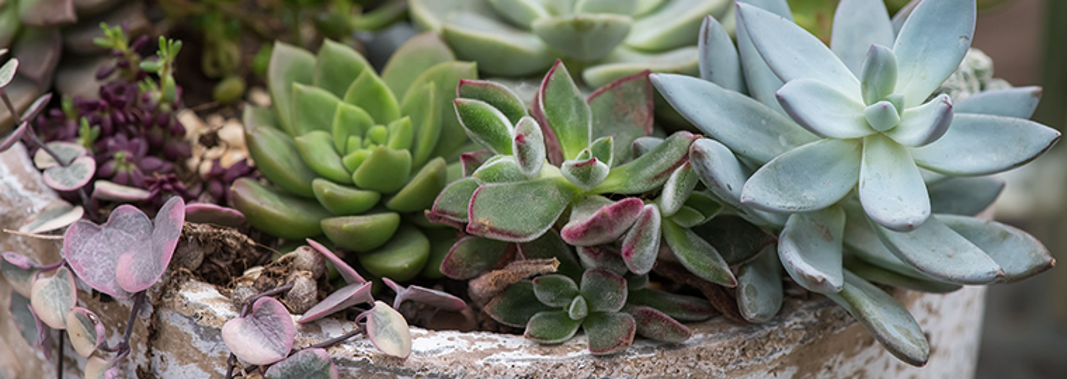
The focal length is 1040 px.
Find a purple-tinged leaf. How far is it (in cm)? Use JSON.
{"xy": [518, 208], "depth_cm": 34.9}
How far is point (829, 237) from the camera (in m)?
0.369
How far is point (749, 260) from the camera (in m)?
0.378
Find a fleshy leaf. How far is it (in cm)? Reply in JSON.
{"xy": [732, 117], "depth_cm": 36.3}
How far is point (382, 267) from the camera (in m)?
0.395
